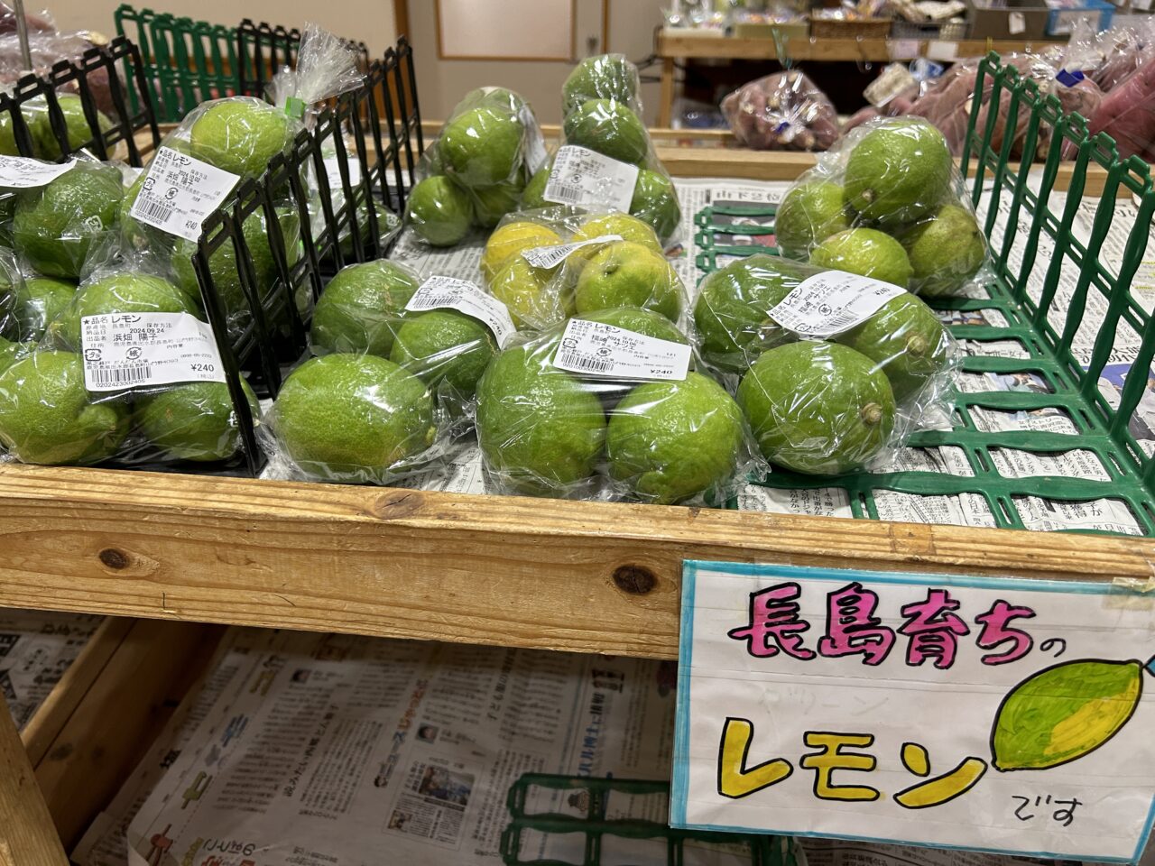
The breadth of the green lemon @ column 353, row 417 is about 0.062 metres.
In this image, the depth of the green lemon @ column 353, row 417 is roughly 0.567 metres.
